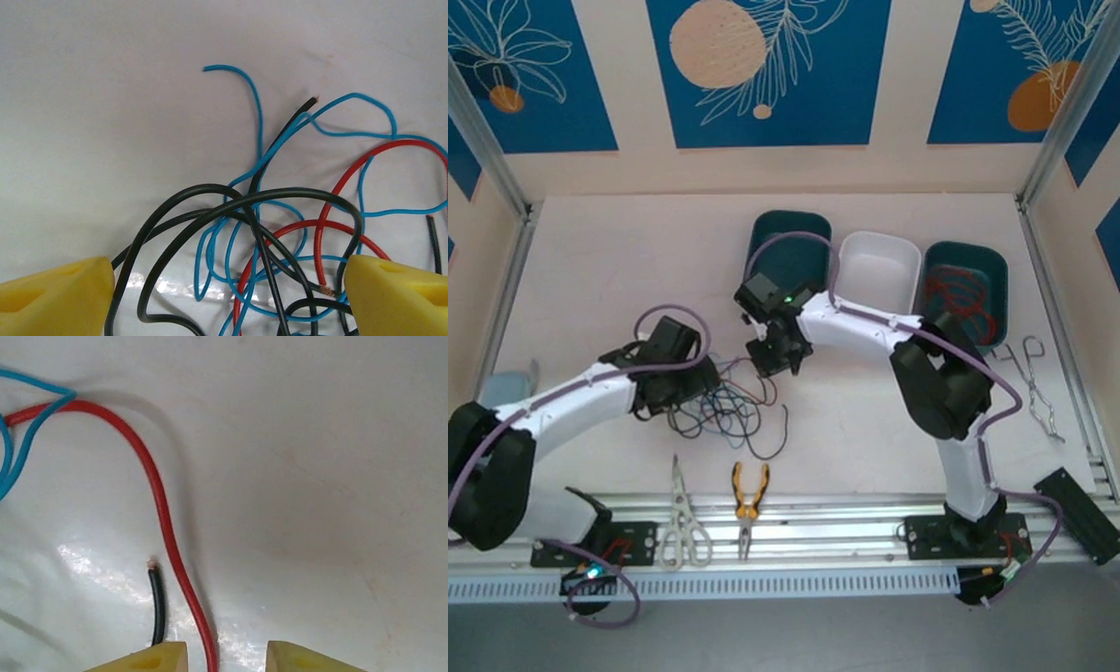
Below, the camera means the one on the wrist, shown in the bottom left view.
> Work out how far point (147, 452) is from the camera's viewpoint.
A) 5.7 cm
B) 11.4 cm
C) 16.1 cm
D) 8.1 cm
B
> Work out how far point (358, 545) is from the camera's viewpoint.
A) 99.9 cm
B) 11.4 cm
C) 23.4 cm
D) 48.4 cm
B
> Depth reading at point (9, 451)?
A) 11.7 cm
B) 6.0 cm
A
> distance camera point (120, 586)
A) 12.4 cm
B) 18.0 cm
A
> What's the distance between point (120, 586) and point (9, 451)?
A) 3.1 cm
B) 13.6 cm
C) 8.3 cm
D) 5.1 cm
D
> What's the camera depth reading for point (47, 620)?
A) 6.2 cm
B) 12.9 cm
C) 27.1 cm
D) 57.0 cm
B
